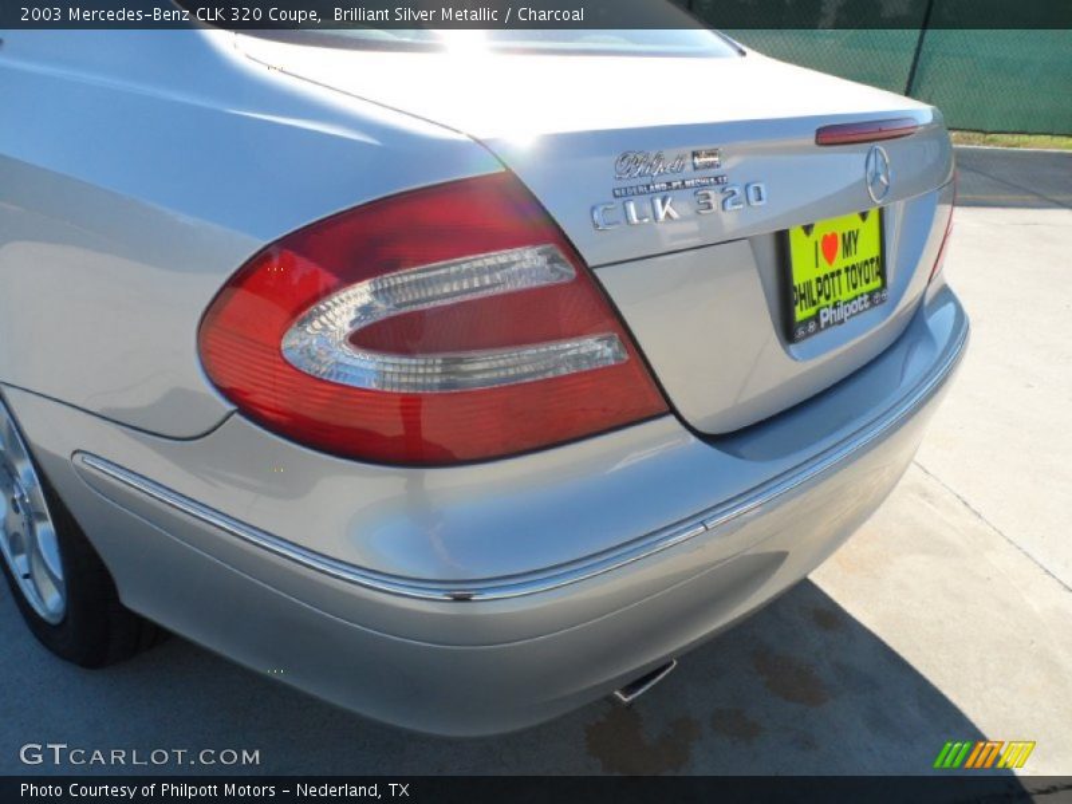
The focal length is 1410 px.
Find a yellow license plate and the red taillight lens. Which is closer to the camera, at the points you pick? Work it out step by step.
Yellow license plate: at (835, 272), depth ≈ 186.1 cm
Red taillight lens: at (425, 334), depth ≈ 150.4 cm
Depths: 150.4 < 186.1
Closer to the camera: red taillight lens
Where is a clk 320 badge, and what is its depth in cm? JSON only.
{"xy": [677, 205], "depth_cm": 159.6}
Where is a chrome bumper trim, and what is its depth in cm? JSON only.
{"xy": [576, 567], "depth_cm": 153.3}
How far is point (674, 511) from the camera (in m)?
1.598
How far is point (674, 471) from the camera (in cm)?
161.8
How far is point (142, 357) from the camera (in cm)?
163.6
